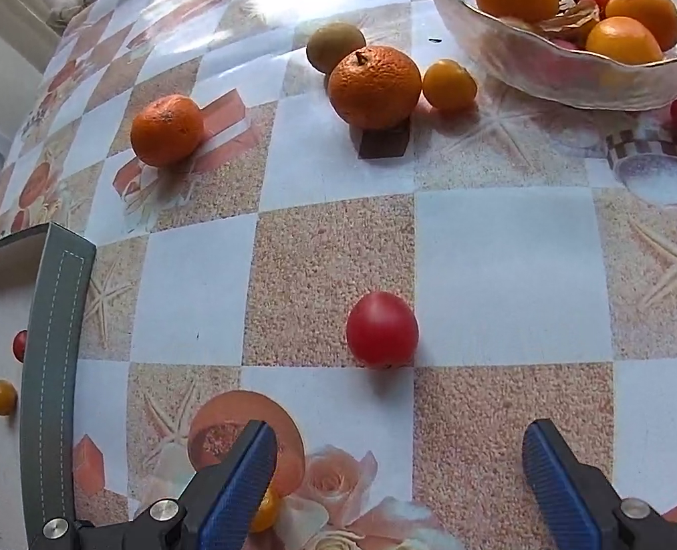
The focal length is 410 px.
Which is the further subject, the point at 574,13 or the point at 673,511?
the point at 574,13

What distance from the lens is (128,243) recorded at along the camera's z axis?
19.8 cm

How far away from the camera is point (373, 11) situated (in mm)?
193

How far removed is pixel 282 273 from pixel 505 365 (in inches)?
3.46

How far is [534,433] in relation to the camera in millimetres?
95

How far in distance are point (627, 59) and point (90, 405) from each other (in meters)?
0.28

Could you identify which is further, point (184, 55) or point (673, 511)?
point (184, 55)

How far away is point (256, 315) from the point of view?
0.510ft

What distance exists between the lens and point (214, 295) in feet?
0.54

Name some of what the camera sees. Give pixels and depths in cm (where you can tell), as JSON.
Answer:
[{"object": "red tomato", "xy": [382, 329], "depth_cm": 11.8}, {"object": "glass bowl", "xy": [563, 79]}, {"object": "longan", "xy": [335, 45], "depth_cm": 16.5}, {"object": "yellow tomato", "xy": [449, 85], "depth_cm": 14.2}]

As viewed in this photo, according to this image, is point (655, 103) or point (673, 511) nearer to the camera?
point (673, 511)

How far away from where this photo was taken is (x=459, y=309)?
130 mm

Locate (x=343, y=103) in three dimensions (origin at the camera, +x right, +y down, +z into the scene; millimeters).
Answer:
(0, -66, 148)

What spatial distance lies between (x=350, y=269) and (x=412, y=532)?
9.3cm

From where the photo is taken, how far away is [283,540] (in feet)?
0.41

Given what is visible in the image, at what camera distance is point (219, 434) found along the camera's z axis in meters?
0.15

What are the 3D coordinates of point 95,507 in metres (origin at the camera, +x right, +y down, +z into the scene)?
(-0.131, 0.112, 0.159)

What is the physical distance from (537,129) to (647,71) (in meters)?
0.05
